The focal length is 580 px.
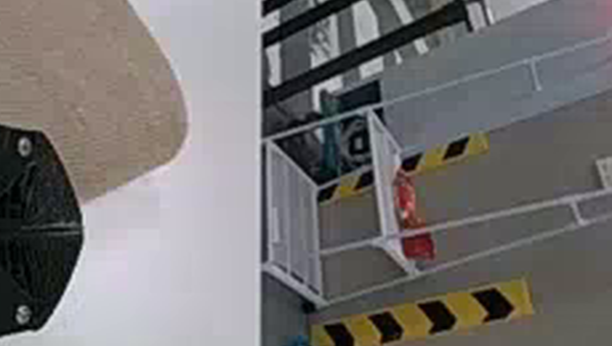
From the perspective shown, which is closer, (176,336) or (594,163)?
(176,336)

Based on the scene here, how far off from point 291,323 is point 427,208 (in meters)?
0.662

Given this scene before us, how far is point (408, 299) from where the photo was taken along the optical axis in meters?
2.017

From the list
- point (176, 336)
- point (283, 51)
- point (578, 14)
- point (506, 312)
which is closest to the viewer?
point (176, 336)

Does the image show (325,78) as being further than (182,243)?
Yes

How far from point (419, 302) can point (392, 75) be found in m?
1.120

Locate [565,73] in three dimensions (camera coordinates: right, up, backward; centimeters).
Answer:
(93.4, 35.5, -217.5)

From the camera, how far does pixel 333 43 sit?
3.668 metres

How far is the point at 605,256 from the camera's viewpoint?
70.12 inches

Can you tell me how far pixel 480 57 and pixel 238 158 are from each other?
7.382 feet

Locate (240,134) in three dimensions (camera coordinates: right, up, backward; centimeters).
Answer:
(-5.0, 2.8, -43.8)

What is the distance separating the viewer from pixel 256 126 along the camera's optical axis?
46.5 centimetres

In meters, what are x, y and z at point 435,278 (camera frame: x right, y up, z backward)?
(0.446, -0.367, -2.007)

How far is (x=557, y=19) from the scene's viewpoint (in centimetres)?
239.8

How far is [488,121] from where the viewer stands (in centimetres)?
225.8

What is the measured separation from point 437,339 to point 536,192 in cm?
62.3

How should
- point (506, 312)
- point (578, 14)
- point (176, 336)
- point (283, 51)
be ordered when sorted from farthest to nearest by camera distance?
point (283, 51) → point (578, 14) → point (506, 312) → point (176, 336)

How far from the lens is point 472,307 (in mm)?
1926

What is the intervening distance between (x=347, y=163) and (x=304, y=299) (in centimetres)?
63.4

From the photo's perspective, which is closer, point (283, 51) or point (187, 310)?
point (187, 310)

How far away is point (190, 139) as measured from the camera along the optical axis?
0.377 meters

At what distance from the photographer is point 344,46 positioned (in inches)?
153.43

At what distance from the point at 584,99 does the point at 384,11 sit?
11.951ft
